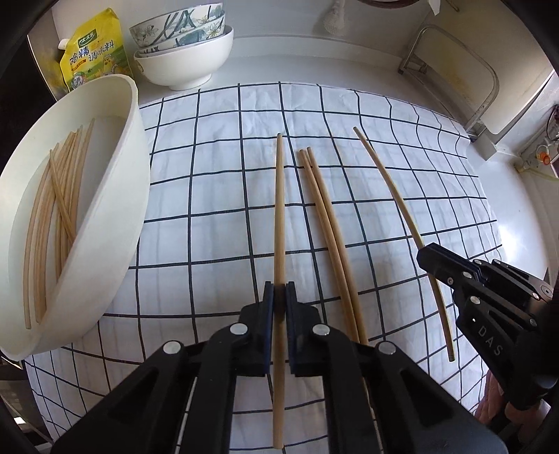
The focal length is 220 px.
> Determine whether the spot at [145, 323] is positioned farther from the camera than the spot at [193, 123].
No.
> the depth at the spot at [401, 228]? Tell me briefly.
Relative to the camera, the spot at [401, 228] sits at a depth of 17.8 cm.
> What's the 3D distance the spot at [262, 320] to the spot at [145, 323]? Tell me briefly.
Taking depth into account, the spot at [262, 320] and the spot at [145, 323] are 10.9 cm apart.
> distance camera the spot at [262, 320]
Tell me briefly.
The spot at [262, 320] is at a depth of 8.6 cm.
